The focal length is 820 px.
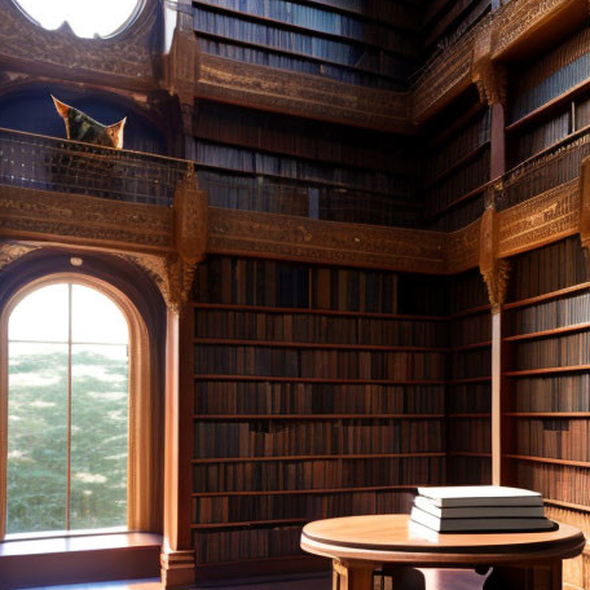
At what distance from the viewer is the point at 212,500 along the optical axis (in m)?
6.79

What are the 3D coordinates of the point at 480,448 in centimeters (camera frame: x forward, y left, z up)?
(694, -160, -132)

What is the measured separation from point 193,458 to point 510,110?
12.9ft

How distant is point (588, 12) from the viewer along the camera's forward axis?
5863 mm

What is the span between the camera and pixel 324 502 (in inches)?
279

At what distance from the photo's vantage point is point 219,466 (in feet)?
22.4

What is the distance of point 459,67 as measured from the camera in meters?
7.19

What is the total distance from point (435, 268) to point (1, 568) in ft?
14.2

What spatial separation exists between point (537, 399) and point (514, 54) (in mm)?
2831

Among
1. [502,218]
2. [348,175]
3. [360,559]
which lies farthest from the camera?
[348,175]

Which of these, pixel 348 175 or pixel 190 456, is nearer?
pixel 190 456

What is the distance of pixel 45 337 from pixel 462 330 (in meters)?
3.68

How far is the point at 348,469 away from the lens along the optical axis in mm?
7181

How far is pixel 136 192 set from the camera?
6875mm

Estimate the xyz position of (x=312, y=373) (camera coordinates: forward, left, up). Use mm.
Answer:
(7151, -158, -680)

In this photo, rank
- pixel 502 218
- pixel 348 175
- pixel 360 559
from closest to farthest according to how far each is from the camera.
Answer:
pixel 360 559 < pixel 502 218 < pixel 348 175

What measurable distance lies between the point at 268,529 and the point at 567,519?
2.47 metres

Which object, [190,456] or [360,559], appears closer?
[360,559]

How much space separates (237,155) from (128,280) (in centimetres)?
151

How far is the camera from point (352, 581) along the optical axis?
345 centimetres

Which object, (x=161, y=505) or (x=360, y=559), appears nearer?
(x=360, y=559)

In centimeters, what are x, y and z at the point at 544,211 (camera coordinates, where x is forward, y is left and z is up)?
(592, -185, 62)

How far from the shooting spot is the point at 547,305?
6.16 metres
